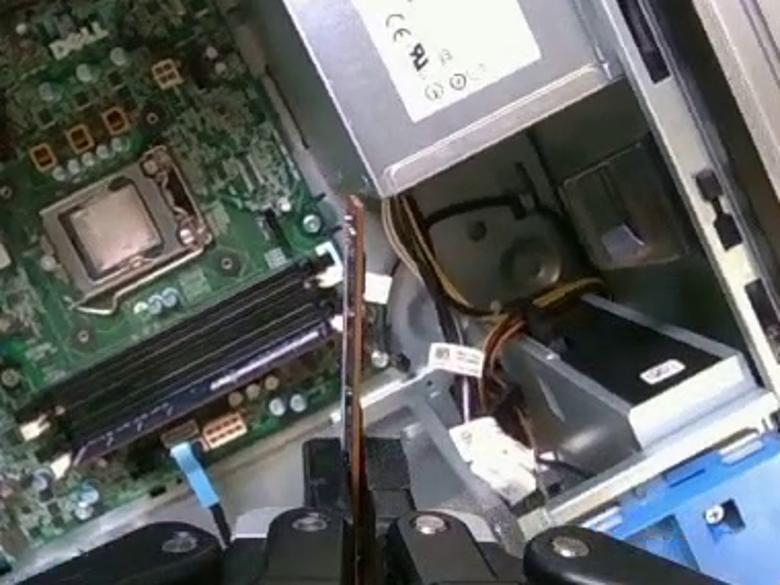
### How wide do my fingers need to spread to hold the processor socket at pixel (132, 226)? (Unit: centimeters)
6.7 centimeters.

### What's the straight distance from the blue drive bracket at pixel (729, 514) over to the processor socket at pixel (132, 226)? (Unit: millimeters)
256 millimeters.

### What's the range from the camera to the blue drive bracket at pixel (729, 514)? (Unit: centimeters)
24.3 centimeters.

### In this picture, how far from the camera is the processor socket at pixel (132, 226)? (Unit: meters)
0.371 meters.

